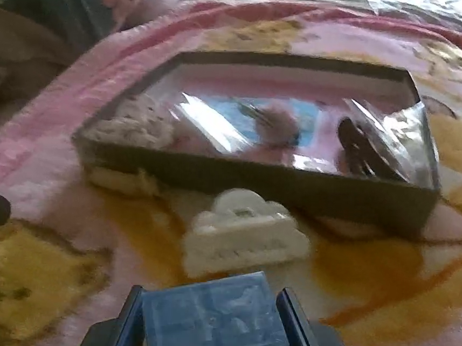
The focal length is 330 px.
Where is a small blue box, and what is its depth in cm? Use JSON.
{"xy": [216, 330], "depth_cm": 8.9}
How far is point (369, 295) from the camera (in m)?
0.17
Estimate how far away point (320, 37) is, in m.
0.50
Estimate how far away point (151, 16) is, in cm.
74.1
